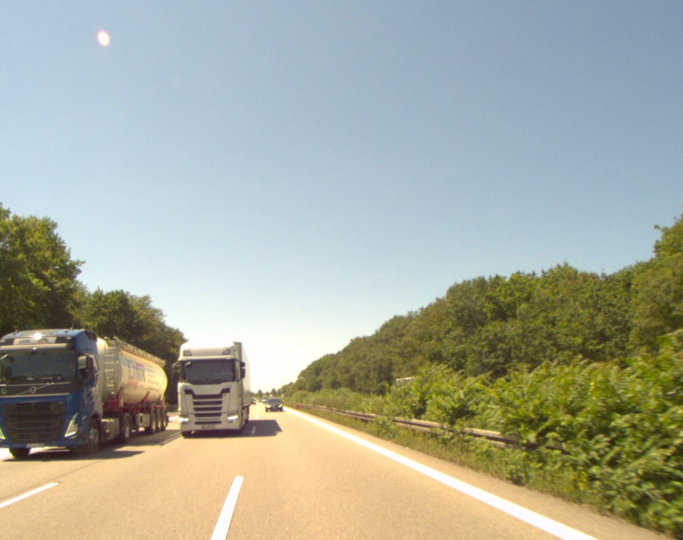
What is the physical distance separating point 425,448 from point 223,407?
907 centimetres

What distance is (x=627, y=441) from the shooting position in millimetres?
6849

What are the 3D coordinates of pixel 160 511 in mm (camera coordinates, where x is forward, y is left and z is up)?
(6830, 2612, -3429)

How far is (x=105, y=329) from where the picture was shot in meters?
65.2

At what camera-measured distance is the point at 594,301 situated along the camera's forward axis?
213 feet

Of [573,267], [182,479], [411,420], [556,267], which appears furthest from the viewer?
[556,267]

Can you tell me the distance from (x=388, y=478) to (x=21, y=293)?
34.1m

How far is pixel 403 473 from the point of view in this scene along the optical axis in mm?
10554

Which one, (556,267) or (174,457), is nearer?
(174,457)

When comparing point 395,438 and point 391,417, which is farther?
point 391,417

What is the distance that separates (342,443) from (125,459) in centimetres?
712

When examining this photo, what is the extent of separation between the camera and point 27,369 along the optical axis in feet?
47.7

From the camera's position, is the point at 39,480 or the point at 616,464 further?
the point at 39,480

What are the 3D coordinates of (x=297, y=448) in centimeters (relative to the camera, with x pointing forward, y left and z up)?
(1561, 135, -547)

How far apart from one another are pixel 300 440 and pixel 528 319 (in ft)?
189

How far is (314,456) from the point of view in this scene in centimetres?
1357

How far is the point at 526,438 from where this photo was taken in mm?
8784

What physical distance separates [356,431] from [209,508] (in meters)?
15.8

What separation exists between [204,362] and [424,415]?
8837 mm

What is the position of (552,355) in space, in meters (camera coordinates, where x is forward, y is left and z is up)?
(61.71, -23.21, -9.94)

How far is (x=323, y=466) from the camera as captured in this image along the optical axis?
38.2 ft

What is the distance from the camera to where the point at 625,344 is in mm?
58212

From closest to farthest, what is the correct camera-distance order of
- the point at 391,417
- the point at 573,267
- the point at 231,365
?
the point at 391,417 → the point at 231,365 → the point at 573,267
